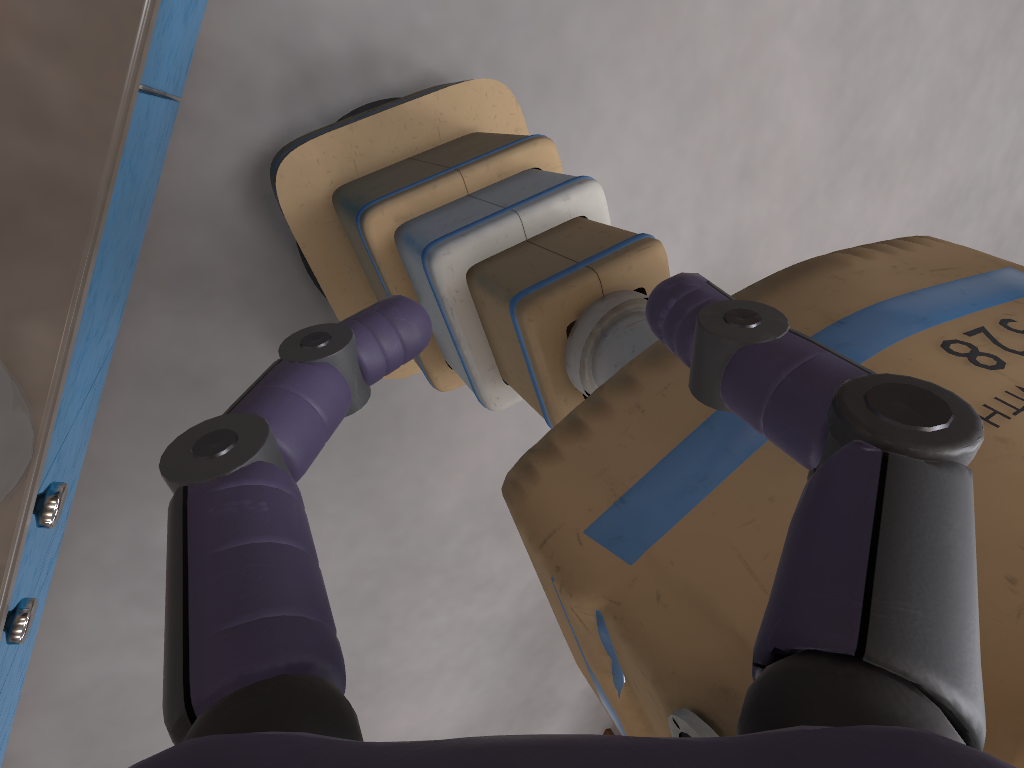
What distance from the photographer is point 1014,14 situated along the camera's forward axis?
6.027 feet

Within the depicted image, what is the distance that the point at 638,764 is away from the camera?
1.62 inches

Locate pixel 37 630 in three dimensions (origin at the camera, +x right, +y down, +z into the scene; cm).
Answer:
(-102.0, 53.0, 116.4)

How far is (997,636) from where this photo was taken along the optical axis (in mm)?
210

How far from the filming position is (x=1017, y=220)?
2.369 metres

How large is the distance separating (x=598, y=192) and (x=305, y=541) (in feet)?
2.267

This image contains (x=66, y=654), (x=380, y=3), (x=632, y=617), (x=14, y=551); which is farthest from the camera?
(x=66, y=654)

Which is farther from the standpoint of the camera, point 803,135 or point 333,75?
point 803,135

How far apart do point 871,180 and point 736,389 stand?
2.249 meters

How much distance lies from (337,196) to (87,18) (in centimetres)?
64.5

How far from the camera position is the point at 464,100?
1.017m

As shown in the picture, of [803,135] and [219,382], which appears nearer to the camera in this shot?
[219,382]

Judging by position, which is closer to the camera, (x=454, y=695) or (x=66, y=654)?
(x=66, y=654)

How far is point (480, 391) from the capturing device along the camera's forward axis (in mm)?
754

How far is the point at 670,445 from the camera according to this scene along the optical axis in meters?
0.316

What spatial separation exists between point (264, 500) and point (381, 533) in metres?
1.608

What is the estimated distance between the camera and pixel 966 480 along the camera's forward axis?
0.073 m

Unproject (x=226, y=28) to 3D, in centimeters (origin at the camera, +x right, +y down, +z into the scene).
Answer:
(-51.7, -64.4, 98.2)

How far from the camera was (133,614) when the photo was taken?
4.480 feet

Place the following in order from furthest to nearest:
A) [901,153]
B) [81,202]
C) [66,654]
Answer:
[901,153] > [66,654] > [81,202]

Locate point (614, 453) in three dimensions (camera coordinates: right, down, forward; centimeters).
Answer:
(6.2, 4.2, 32.9)

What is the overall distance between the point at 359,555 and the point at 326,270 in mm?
914

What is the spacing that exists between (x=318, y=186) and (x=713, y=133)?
1118 millimetres
